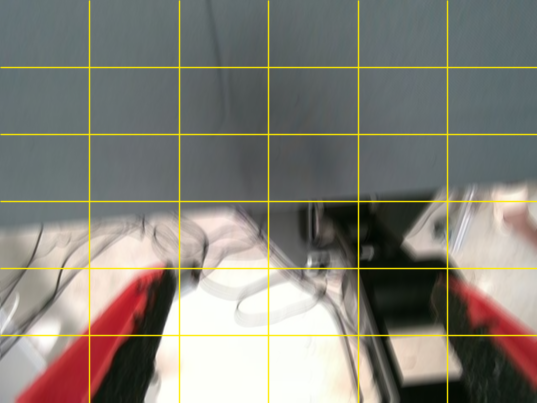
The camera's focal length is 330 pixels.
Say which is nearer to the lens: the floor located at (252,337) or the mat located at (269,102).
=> The mat
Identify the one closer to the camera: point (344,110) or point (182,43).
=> Point (182,43)
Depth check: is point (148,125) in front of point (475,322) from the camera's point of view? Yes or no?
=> No
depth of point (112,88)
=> 0.193m
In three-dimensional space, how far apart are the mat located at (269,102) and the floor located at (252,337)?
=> 1.675m
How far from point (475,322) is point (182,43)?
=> 0.188m
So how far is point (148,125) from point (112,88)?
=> 0.029m
